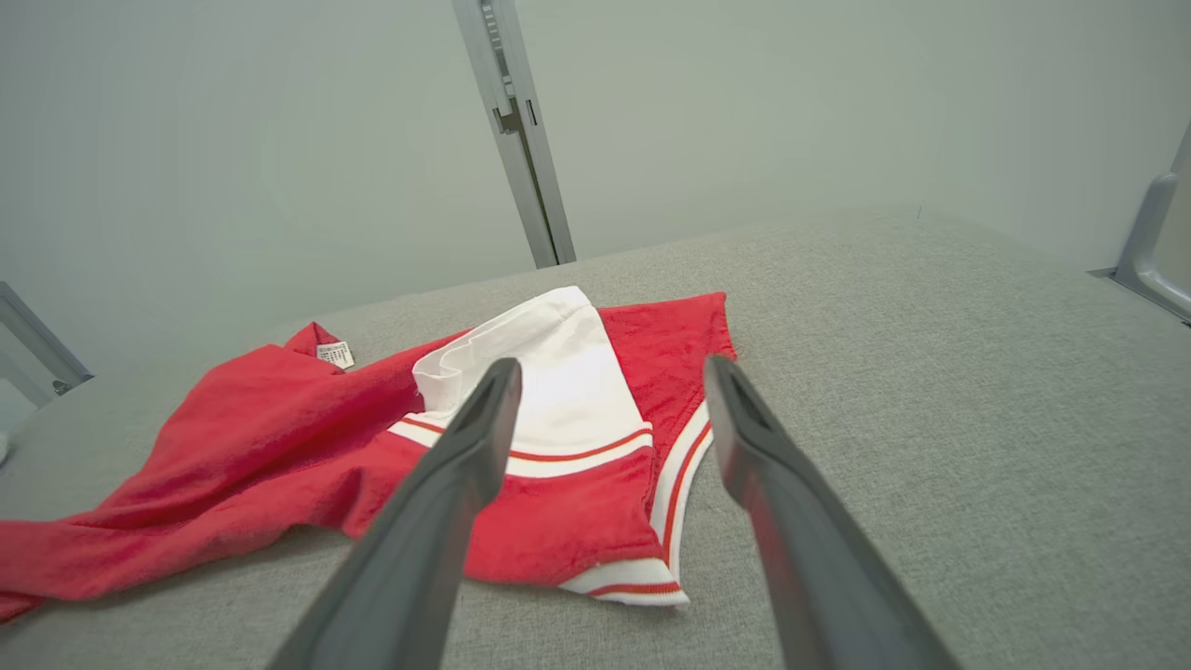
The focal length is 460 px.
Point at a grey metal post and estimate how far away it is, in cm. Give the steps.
Pixel: (515, 139)
Opposite edges: (493, 135), (542, 124)
Apparent size = √((542 - 493)² + (135 - 124)²) = 50 px
Actual size ≈ 7.6 cm
Depth = focal length × actual size / apparent size = 460 × 7.6 / 50 = 69.9 cm
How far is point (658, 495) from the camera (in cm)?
21.7
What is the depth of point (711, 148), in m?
0.697
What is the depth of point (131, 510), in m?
0.242
